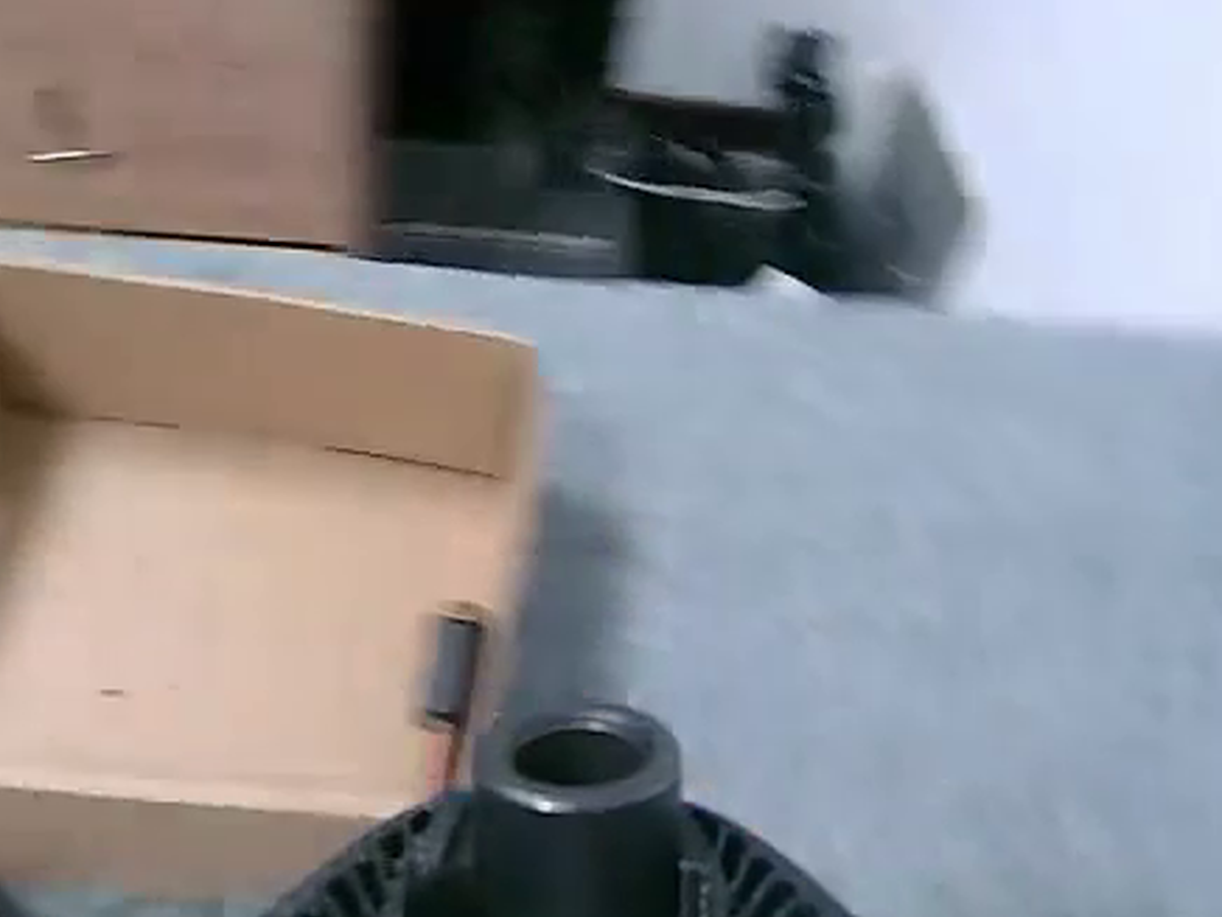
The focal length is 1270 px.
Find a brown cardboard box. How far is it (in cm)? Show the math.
Location: (127, 660)
Edges: (115, 885), (182, 286)
Size in the image = √((182 - 115)² + (885 - 286)²) = 603 px
Actual size ≈ 19.6 cm
Depth = focal length · actual size / size in the image = 1270 · 19.6 / 603 = 41.3 cm
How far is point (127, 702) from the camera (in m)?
0.403
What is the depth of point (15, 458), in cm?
45.3
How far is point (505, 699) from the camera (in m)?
0.419
